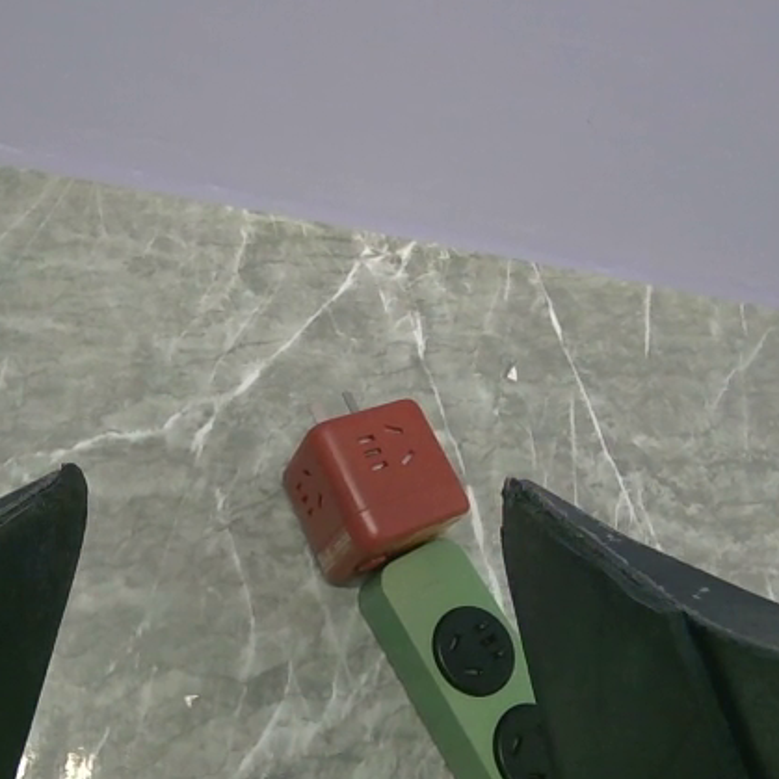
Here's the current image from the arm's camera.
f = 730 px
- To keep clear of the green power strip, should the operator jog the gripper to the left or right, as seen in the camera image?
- left
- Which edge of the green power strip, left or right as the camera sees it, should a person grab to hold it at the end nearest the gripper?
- left
